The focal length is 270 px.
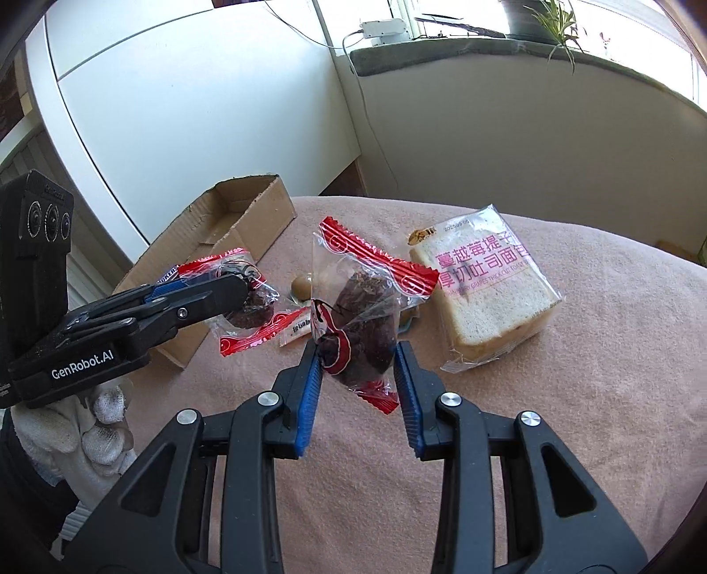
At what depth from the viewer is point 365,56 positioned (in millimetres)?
510

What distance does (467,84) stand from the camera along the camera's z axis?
17.83 inches

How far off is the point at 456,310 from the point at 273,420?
0.130 meters

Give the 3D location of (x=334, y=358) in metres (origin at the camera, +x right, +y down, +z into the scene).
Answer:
(-0.008, 0.030, 0.101)

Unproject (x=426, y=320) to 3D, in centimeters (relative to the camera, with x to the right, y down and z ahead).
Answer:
(5.4, 3.2, 20.1)

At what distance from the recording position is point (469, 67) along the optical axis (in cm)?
42.1

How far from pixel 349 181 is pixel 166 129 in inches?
23.70

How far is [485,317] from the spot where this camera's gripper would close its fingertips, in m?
0.085

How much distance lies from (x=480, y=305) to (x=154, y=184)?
0.444 meters

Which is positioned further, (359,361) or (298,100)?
(298,100)

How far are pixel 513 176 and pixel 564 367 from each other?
1.884 ft

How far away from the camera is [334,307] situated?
101 mm

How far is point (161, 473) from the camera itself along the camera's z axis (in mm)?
43

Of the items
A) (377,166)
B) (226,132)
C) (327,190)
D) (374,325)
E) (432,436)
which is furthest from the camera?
(327,190)

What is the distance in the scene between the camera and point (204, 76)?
0.313m

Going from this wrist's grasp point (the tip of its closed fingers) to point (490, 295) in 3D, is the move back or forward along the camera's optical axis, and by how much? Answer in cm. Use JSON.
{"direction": "forward", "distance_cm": 3.1}

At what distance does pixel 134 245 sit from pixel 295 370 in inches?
14.81

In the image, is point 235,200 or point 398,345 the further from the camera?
point 235,200

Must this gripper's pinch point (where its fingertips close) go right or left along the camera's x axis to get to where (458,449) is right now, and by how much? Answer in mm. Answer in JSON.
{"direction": "right", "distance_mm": 25}

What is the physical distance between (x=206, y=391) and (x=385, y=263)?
20.8 centimetres

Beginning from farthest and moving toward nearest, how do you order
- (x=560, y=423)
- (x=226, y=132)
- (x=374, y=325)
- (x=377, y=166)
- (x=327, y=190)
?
(x=327, y=190) → (x=377, y=166) → (x=226, y=132) → (x=560, y=423) → (x=374, y=325)

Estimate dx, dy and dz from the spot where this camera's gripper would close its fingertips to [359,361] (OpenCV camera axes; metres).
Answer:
(0.000, -0.005, -0.029)

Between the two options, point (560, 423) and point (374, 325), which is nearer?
point (374, 325)

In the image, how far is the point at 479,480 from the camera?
0.145ft

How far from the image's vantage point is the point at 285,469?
0.148 meters

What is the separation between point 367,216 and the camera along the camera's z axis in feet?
1.012

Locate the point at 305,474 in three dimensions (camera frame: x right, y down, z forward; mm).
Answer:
(-32, 129, 143)
